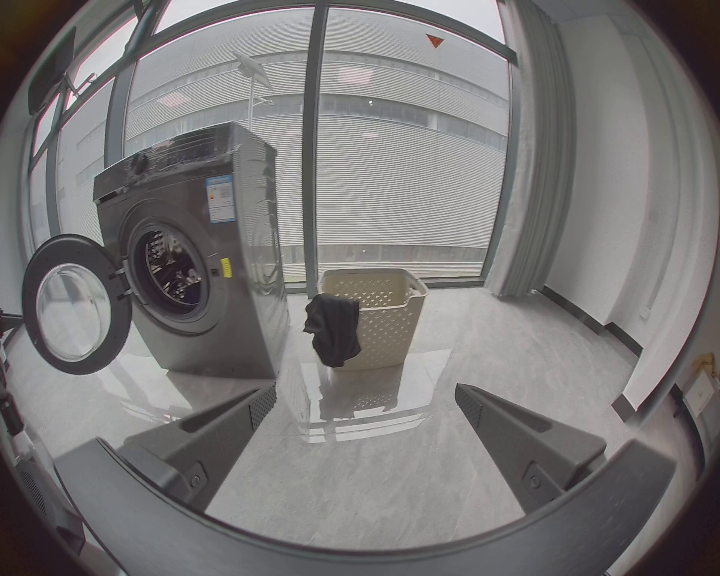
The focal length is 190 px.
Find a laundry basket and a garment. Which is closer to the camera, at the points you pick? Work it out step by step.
Laundry basket: pixel (391, 294), depth ~ 89.2 cm
Garment: pixel (333, 317), depth ~ 57.4 cm
Compare the depths: 57.4 < 89.2
Closer to the camera: garment
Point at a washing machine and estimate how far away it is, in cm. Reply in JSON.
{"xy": [188, 209], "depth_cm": 36.6}
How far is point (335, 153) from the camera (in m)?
1.005
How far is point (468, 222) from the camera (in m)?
1.373
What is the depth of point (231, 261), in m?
0.450
